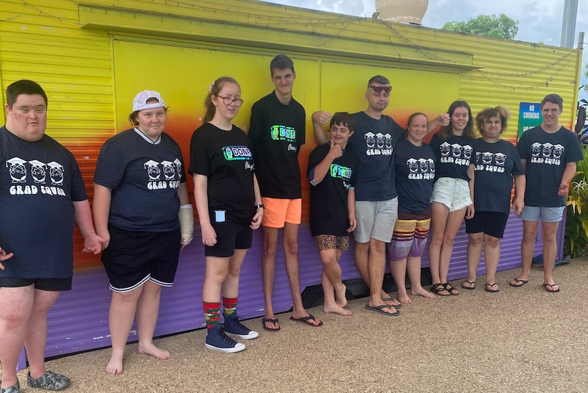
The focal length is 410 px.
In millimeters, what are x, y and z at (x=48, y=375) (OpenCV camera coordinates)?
(-1519, 1107, 2525)

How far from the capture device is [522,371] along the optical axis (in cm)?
277

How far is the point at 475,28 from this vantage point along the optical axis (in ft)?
99.9

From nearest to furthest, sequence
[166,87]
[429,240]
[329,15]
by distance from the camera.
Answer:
1. [166,87]
2. [329,15]
3. [429,240]

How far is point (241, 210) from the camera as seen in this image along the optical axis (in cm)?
290

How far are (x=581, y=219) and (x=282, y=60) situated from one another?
186 inches

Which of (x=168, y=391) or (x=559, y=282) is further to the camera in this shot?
(x=559, y=282)

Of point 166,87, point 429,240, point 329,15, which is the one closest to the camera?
point 166,87

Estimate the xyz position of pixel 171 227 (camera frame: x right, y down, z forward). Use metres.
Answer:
(-0.82, 0.21, 2.74)

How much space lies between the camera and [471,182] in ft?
13.7

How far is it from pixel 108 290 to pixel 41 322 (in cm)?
58

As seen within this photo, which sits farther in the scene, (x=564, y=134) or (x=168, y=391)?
(x=564, y=134)

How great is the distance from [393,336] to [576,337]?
1.47m

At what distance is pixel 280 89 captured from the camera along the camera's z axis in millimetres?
3188

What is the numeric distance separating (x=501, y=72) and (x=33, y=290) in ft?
16.2

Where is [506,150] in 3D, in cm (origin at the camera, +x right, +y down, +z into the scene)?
(218, -48, 419)

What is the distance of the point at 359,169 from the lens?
3650 mm

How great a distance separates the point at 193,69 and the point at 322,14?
129 cm

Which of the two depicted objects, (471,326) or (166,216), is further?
(471,326)

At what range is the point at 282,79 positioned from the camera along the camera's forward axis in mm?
3127

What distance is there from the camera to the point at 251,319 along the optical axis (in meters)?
3.60

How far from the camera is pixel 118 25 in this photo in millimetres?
2787

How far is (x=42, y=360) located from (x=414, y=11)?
441 centimetres
